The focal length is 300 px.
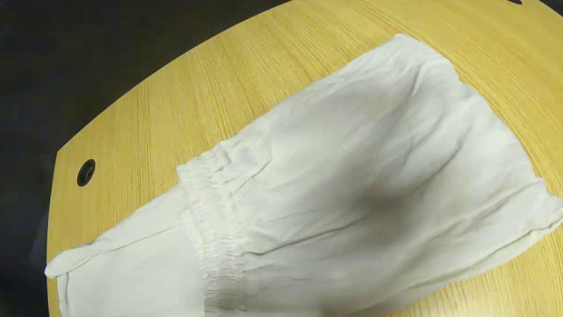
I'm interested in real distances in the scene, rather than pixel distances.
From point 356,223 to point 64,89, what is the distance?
46.4 cm

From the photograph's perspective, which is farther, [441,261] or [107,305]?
[107,305]

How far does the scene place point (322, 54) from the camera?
349 millimetres

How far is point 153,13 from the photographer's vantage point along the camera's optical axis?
1.154ft

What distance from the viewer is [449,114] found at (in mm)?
199

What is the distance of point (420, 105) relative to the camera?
21.5 cm

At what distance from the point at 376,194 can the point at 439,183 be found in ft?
0.157

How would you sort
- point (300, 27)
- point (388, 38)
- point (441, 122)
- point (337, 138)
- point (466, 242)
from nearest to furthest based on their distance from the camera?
point (466, 242) < point (441, 122) < point (337, 138) < point (388, 38) < point (300, 27)

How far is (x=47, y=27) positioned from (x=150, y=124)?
0.788 feet

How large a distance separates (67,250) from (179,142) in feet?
0.840

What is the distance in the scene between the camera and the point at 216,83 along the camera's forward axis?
1.283ft

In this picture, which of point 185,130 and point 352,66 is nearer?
point 352,66

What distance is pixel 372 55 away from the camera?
10.75 inches

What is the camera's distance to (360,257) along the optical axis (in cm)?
17.5

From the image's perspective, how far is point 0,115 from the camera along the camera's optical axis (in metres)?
0.306

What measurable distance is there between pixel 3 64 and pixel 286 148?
1.387 feet

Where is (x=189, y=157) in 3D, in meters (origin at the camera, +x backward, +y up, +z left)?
(-0.342, 0.003, 0.111)

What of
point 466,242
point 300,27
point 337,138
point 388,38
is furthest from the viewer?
point 300,27

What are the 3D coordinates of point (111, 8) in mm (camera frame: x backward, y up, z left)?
(-310, 258, 216)

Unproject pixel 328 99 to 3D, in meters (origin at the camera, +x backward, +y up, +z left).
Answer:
(-0.267, 0.063, -0.045)

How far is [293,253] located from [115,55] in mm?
413

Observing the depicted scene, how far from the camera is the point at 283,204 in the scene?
23.6cm

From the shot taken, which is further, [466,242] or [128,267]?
[128,267]
